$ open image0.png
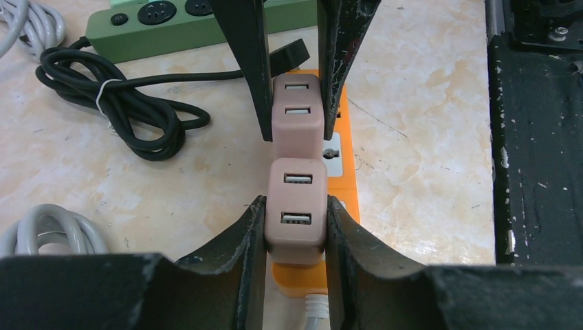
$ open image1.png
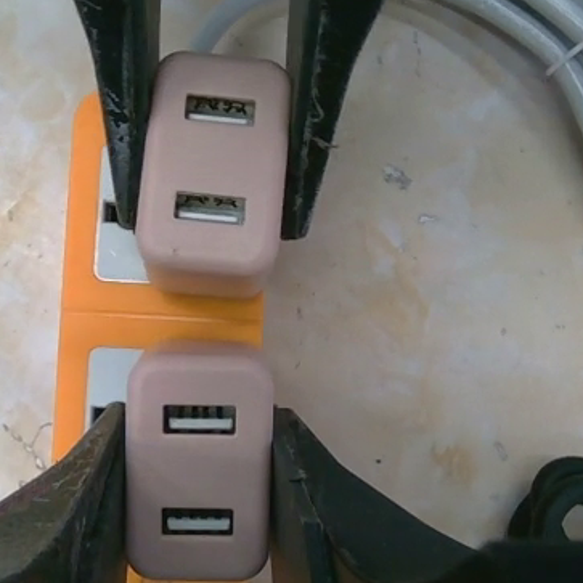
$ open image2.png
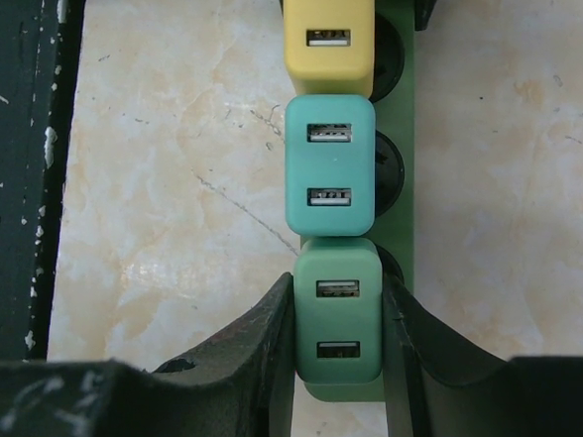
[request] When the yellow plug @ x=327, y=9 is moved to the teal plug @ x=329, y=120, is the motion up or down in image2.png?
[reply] down
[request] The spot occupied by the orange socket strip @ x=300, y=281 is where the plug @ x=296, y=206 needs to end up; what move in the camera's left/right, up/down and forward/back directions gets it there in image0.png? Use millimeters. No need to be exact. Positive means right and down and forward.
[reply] [2, 40, 23]
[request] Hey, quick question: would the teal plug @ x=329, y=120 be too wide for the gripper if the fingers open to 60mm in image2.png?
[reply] No
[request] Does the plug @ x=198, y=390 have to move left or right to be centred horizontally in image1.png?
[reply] right
